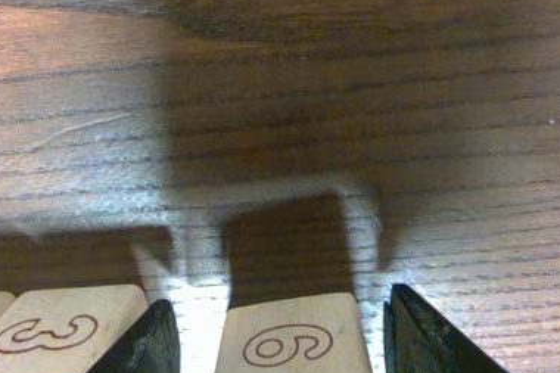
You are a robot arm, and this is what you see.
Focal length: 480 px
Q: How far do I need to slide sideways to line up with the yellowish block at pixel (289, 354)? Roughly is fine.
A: 4 mm right
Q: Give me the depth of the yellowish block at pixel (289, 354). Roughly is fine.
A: About 89 mm
